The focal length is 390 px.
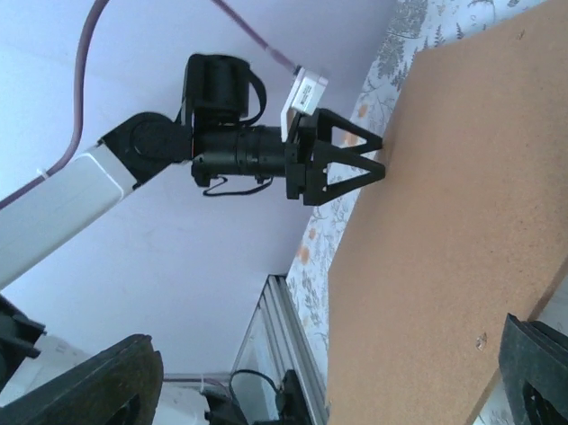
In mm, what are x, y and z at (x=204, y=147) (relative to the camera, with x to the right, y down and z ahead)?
(-83, -69, 421)

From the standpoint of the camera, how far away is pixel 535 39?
0.666 feet

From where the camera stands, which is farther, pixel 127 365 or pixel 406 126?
pixel 406 126

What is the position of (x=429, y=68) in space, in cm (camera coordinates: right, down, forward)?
(14.2, -14.0, 36.3)

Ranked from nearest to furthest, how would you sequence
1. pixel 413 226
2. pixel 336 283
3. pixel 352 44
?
pixel 413 226, pixel 336 283, pixel 352 44

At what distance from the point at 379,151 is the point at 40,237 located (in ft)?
1.16

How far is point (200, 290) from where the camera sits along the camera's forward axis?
0.74 meters

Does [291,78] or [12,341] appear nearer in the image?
[12,341]

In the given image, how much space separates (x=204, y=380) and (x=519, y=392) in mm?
843

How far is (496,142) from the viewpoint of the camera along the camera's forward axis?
20.1cm

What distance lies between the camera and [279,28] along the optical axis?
1.776 ft

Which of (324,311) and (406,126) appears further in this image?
(324,311)

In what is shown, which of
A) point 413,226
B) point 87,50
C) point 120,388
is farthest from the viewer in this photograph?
point 87,50

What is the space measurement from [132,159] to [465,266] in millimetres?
327

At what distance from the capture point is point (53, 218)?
38.1 cm

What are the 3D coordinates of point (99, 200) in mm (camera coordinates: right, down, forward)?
(-177, -11, 392)

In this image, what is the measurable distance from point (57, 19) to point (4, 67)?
0.291 ft

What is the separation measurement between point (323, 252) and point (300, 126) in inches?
8.94

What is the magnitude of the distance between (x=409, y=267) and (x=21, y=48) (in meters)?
0.52

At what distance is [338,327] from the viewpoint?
374 millimetres

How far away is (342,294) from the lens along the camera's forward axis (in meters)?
0.40

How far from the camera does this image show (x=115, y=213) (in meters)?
0.63

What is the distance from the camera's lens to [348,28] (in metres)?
0.56
